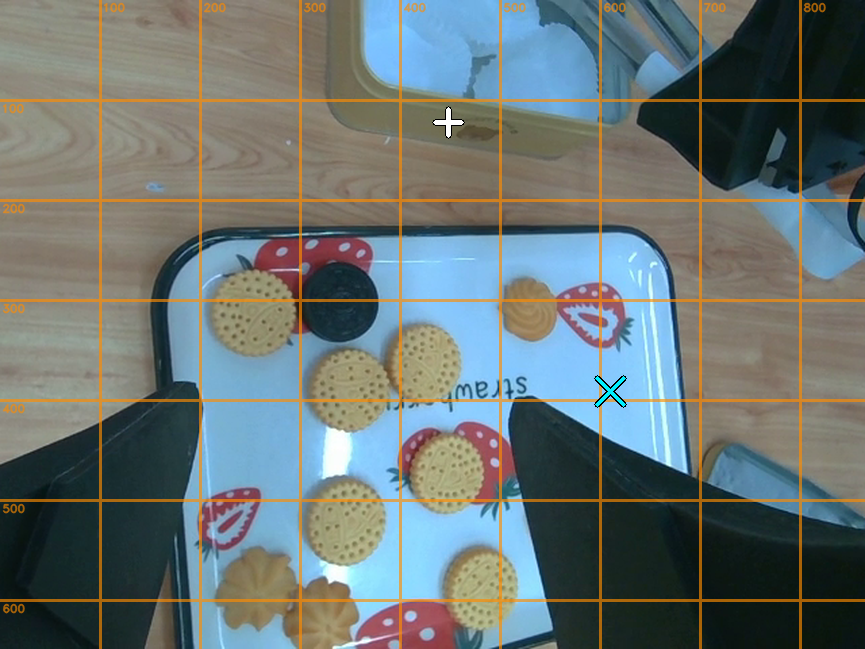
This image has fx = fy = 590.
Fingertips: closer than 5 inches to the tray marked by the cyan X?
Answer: nope
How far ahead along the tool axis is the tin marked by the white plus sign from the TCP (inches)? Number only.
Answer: 9.4
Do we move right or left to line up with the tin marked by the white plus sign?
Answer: right
